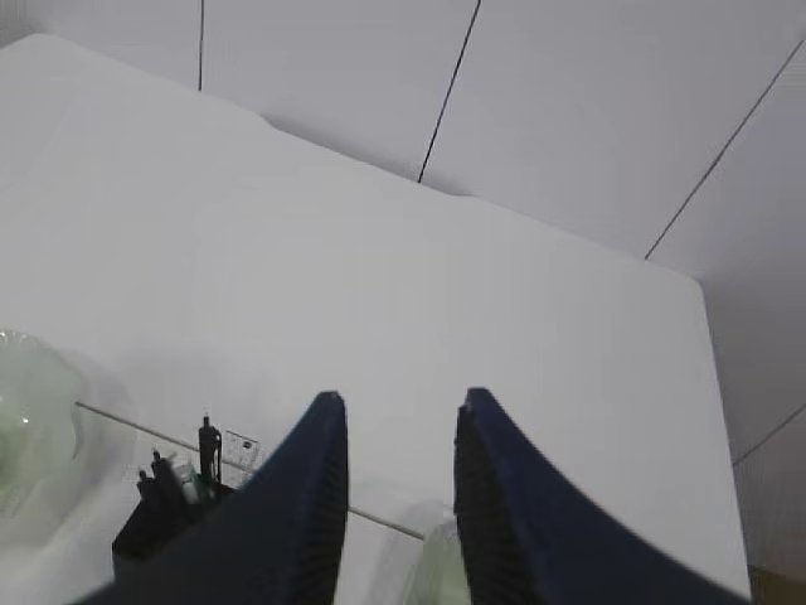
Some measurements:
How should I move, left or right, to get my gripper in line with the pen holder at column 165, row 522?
Left.
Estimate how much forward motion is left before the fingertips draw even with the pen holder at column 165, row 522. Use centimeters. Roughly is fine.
~25 cm.
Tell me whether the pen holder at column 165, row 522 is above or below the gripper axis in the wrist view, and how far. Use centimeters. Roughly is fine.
Down by 28 cm.
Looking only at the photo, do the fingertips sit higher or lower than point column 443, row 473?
Higher.
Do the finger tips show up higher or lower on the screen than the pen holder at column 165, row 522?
Higher.
